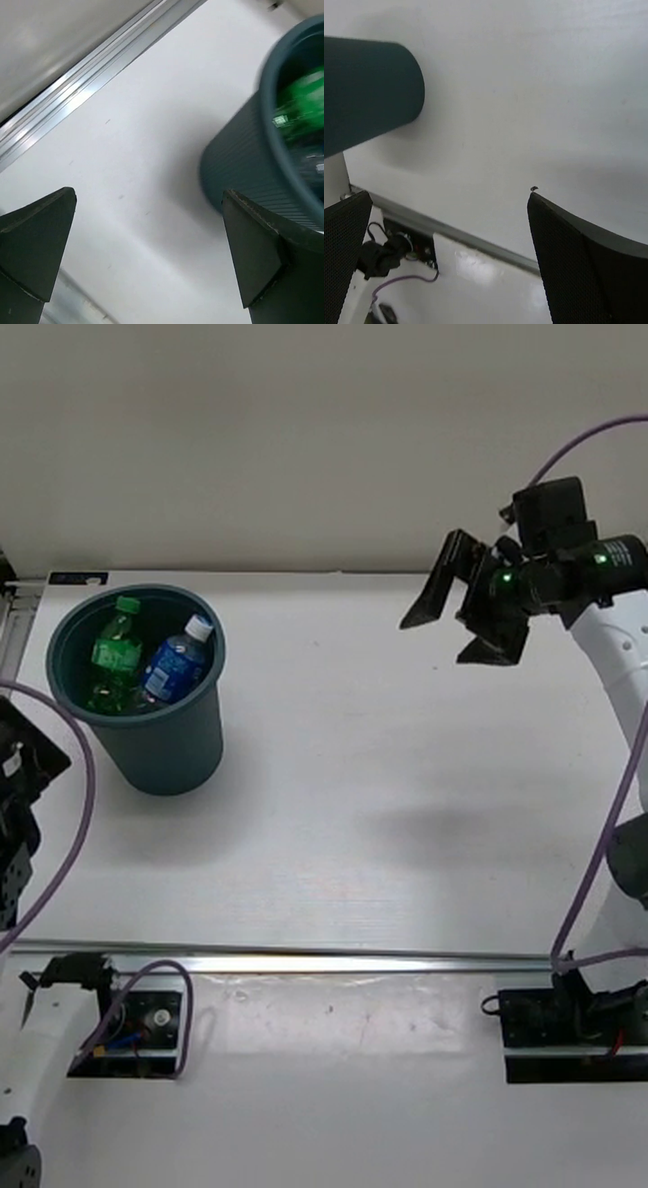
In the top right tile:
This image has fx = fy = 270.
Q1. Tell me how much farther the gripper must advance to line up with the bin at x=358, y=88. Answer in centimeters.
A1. The bin at x=358, y=88 is 24.5 centimeters ahead.

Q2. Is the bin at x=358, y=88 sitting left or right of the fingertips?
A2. It's left for the bin at x=358, y=88.

